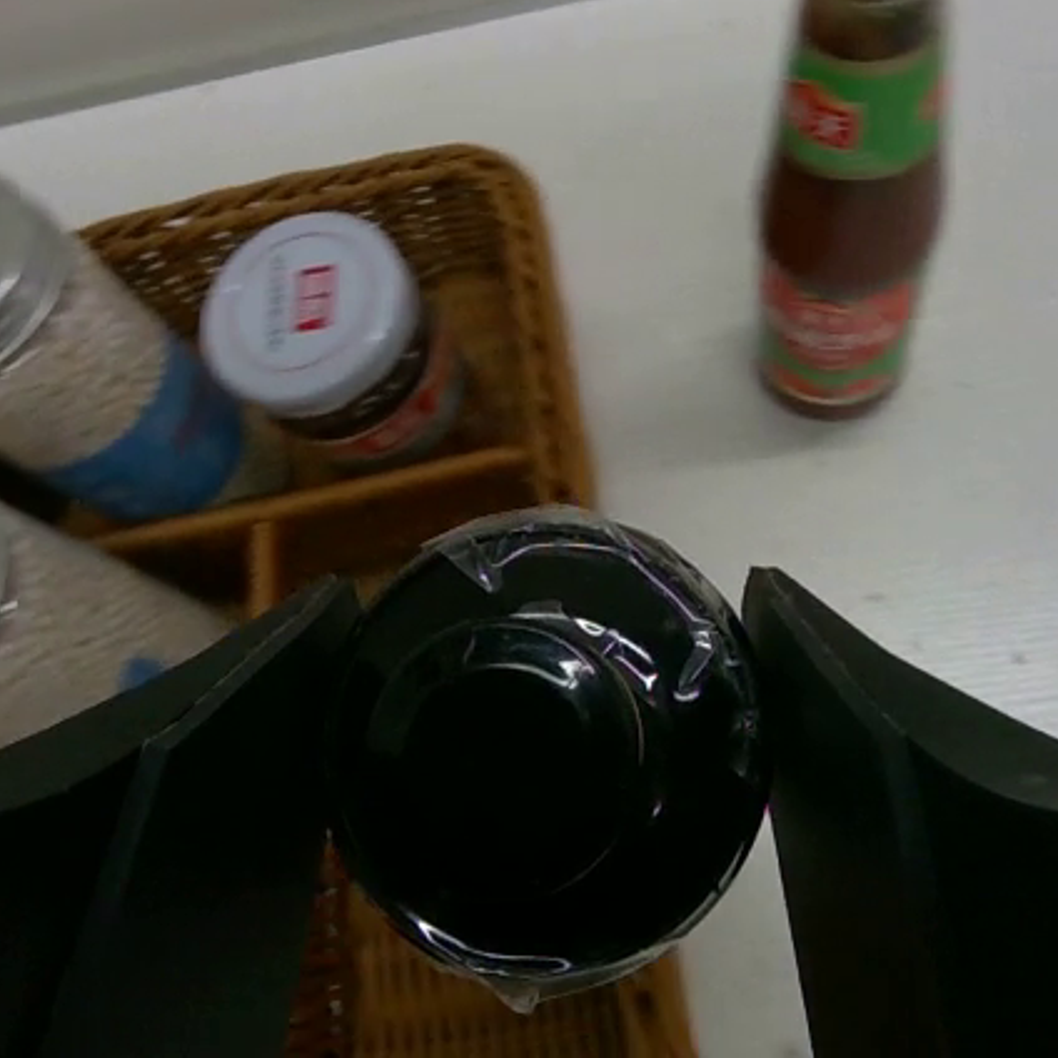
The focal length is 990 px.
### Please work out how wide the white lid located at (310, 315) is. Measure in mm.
61 mm

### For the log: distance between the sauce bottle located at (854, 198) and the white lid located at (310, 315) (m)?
0.150 m

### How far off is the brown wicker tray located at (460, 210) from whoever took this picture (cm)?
36.0 cm

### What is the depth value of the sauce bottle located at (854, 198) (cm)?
24.2 cm

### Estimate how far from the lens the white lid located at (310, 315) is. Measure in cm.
27.7 cm

